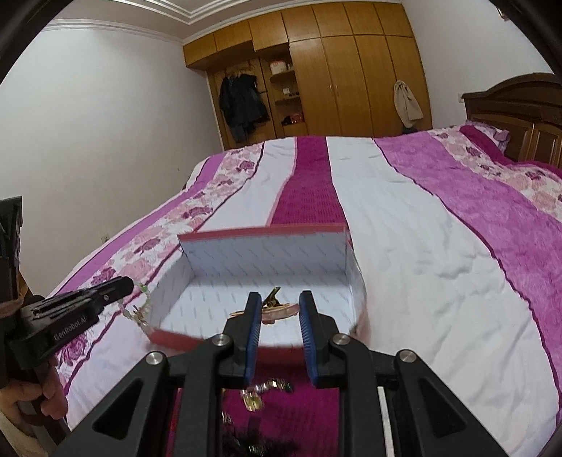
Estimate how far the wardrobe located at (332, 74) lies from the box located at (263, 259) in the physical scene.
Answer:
255 cm
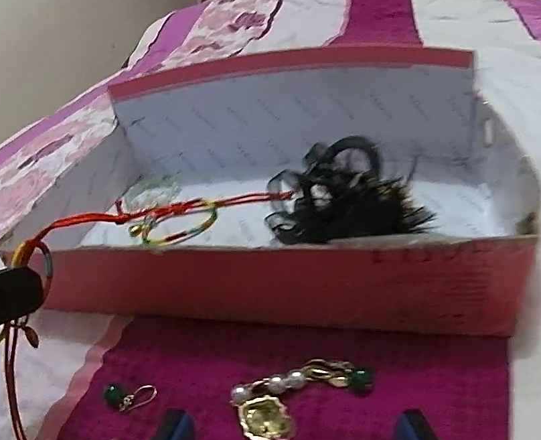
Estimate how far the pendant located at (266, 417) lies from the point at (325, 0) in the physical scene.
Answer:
118 cm
